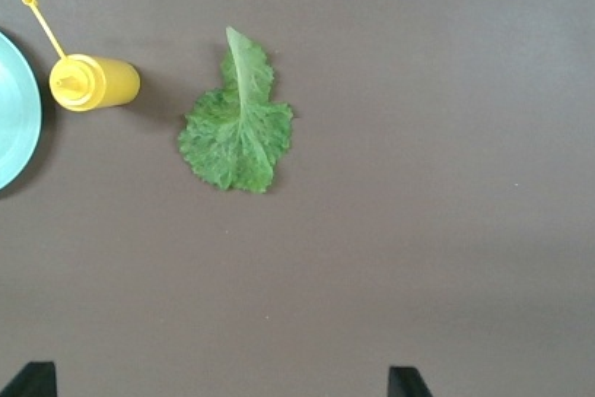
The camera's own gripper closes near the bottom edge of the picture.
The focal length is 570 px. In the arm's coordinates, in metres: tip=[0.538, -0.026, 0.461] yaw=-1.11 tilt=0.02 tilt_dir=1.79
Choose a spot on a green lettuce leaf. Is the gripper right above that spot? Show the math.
Green lettuce leaf: pixel (234, 140)
Spot straight below the gripper: (258, 182)
Gap right in the image ≈ -0.026 m
Gap up in the image ≈ 0.045 m
Image right, in the arm's axes = (cos(yaw), sin(yaw)) = (cos(-1.11), sin(-1.11)) = (0.445, -0.896)
Image up, in the arm's axes = (-sin(yaw), cos(yaw)) = (0.896, 0.445)
Move = gap right × image right + gap up × image up = -0.026 × (0.445, -0.896) + 0.045 × (0.896, 0.445) = (0.029, 0.043) m
Goal = tip + move = (0.538, -0.026) + (0.029, 0.043) = (0.567, 0.017) m
Distance to move = √(0.029² + 0.043²) = 0.052 m
Lined up (within 0.02 m)? 0.052 ≥ 0.02, so no
